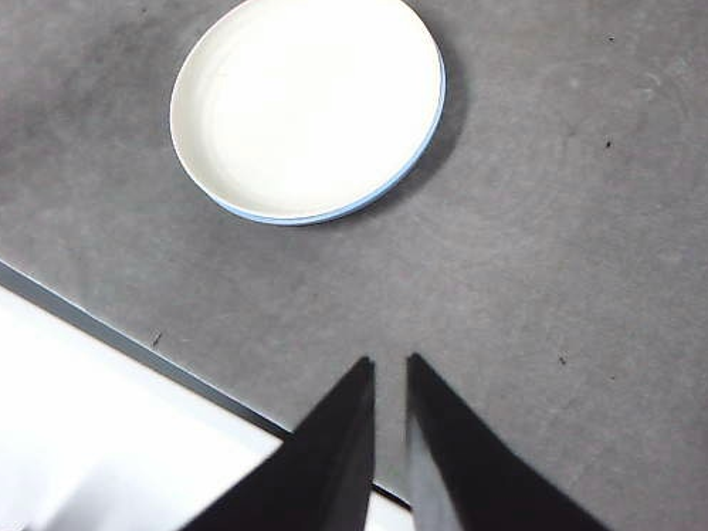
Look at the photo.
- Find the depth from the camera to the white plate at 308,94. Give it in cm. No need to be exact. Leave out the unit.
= 49
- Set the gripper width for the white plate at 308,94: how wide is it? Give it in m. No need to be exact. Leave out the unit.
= 0.20
